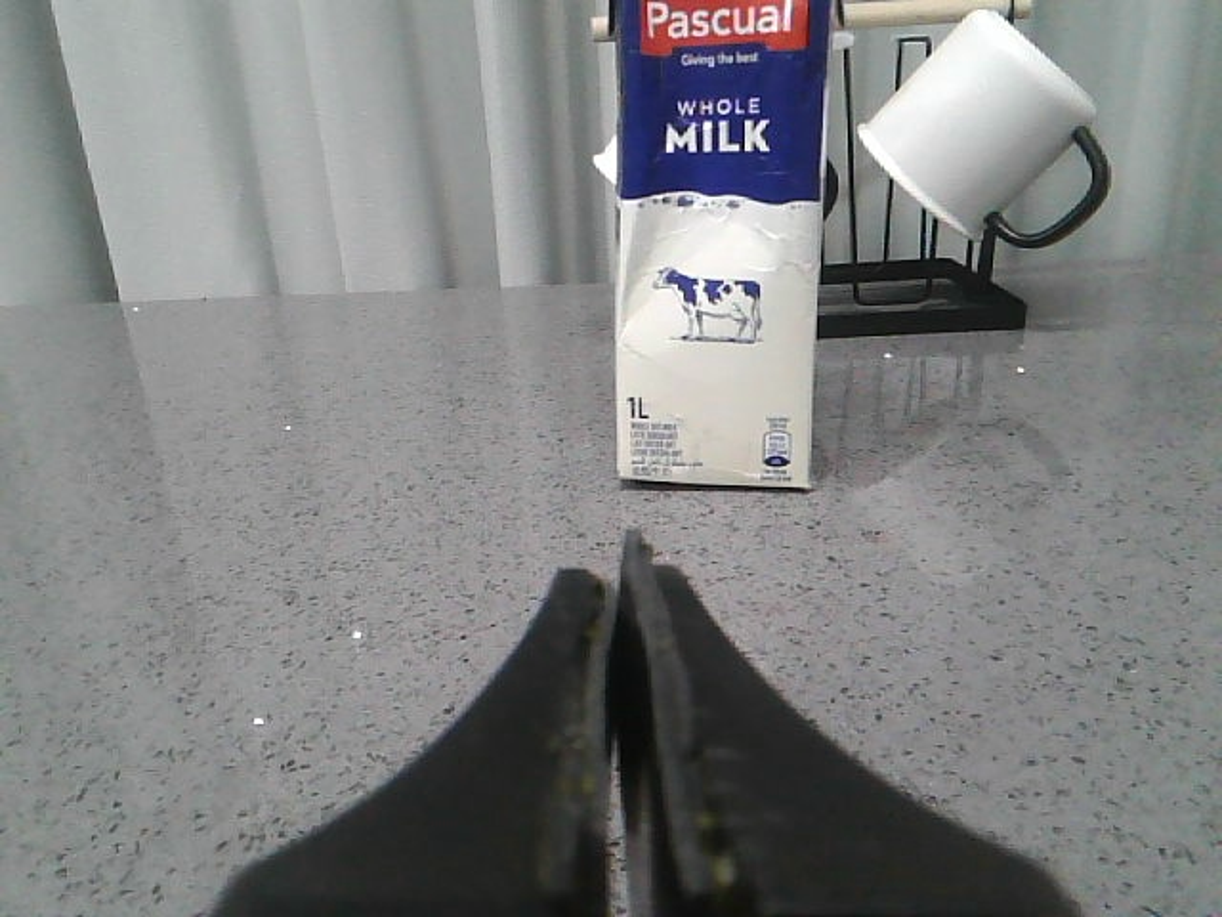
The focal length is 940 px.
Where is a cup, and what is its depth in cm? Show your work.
Location: (986, 113)
Endpoints: (919, 67), (1080, 222)
Apparent size = √((1080 − 919)² + (222 − 67)²) = 223 px
Real size ≈ 11.6 cm
Depth = focal length × real size / apparent size = 940 × 11.6 / 223 = 48.9 cm
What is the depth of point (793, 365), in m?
0.342
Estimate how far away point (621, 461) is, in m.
0.368
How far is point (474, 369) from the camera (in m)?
0.530
